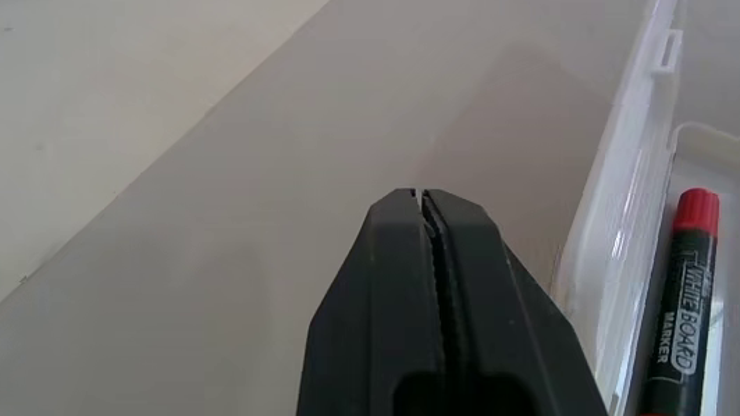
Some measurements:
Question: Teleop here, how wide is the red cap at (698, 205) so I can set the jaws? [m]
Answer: 0.016

